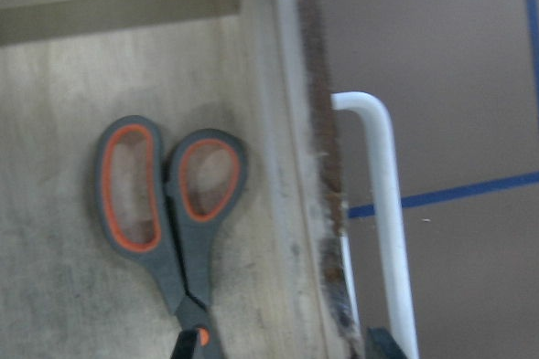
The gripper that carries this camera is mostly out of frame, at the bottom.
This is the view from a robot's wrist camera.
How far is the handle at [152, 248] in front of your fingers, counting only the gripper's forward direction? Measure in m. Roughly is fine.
0.06 m
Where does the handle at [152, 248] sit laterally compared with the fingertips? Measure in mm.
left by 63 mm
